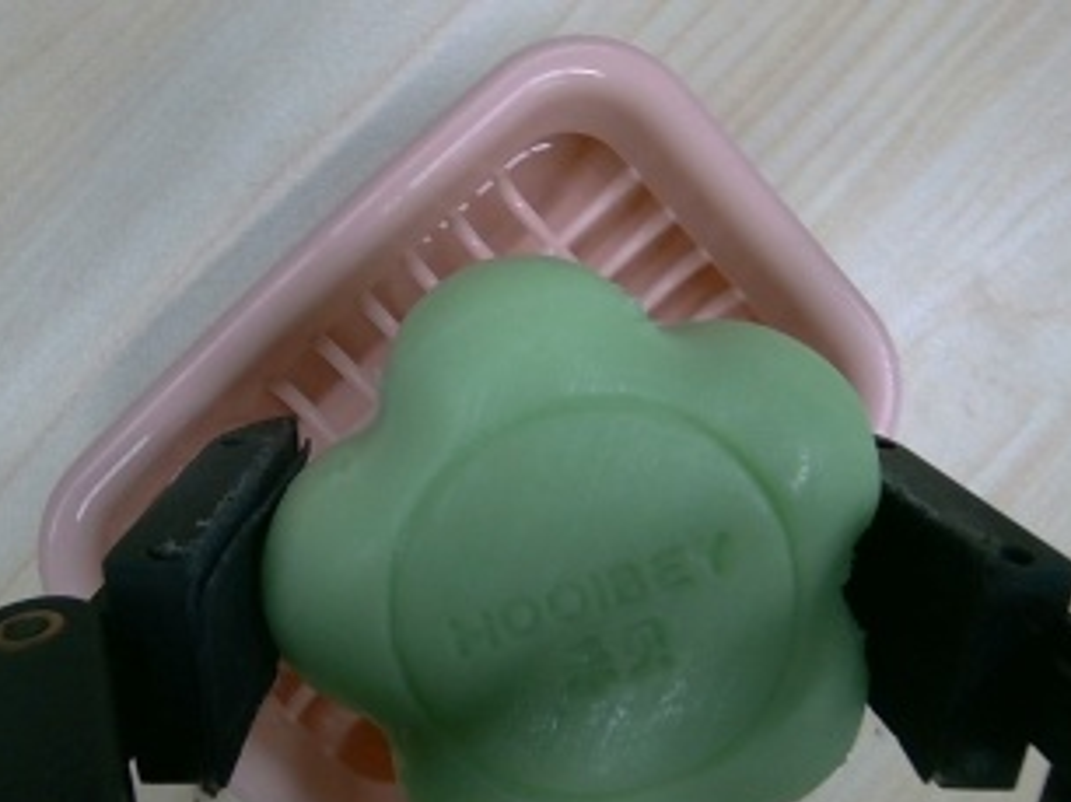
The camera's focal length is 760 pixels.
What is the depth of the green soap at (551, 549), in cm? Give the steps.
True span ≈ 5.8 cm
Edges: (271, 540), (848, 560)
Apparent span = √((848 − 271)² + (560 − 540)²) = 577 px
Distance from the camera = focal length × true span ÷ apparent span = 760 × 5.8 ÷ 577 = 7.6 cm
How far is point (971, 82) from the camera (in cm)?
14.7
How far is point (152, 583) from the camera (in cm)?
6.6
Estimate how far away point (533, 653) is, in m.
0.073
